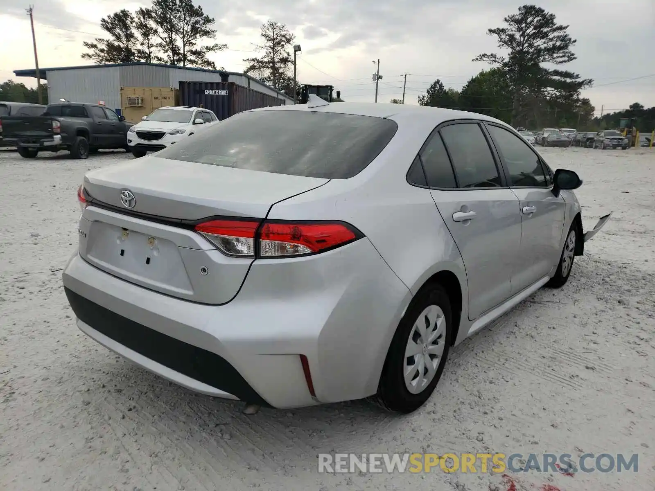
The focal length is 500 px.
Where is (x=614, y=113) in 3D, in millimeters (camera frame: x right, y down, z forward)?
(41032, -18832, 71375)

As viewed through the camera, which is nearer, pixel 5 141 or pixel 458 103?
pixel 5 141

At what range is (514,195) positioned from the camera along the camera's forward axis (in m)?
3.34

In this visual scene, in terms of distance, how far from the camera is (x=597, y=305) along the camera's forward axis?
4.31 metres

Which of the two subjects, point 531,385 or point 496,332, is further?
point 496,332

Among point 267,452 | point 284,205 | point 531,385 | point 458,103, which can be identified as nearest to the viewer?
point 284,205

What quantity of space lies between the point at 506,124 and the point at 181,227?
9.63 feet

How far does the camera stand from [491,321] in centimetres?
342

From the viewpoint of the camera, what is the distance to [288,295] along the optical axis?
6.37 ft

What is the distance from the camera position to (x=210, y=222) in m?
1.97

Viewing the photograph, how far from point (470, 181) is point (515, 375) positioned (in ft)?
4.03

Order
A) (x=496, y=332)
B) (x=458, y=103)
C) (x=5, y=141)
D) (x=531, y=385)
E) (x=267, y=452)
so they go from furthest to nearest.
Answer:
(x=458, y=103), (x=5, y=141), (x=496, y=332), (x=531, y=385), (x=267, y=452)

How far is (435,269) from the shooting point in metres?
2.45

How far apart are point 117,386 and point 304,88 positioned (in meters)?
25.1

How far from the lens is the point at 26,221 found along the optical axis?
6.74 metres

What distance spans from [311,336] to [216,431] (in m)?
0.91

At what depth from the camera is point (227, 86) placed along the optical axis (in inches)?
958

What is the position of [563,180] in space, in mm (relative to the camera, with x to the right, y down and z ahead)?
(1865, -517, 3949)

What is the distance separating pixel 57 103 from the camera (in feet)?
52.7

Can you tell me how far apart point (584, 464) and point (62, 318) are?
11.3ft

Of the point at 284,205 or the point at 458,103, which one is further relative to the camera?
the point at 458,103

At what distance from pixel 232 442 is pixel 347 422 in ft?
1.94

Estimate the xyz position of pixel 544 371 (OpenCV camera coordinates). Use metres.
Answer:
(1.37, 0.79, 3.14)
